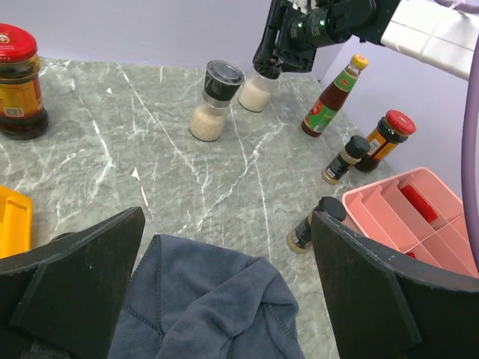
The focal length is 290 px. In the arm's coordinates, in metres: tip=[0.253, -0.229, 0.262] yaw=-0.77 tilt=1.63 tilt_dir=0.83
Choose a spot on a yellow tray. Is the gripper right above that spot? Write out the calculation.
Yellow tray: pixel (16, 205)
Spot straight below the gripper: (152, 335)
Error right in the image ~ -0.174 m
Error up in the image ~ 0.102 m
Image right, in the arm's axes = (cos(yaw), sin(yaw)) = (cos(-0.77), sin(-0.77)) = (0.718, -0.696)
Image up, in the arm's axes = (-sin(yaw), cos(yaw)) = (0.696, 0.718)
Move = error right * image right + error up * image up = -0.174 * (0.718, -0.696) + 0.102 * (0.696, 0.718) = (-0.054, 0.194) m
New position = tip + move = (0.253, -0.229) + (-0.054, 0.194) = (0.199, -0.035) m
Distance to move = sqrt((-0.054)**2 + 0.194**2) = 0.201 m
Lined up (within 0.02 m)? 0.201 >= 0.02, so no
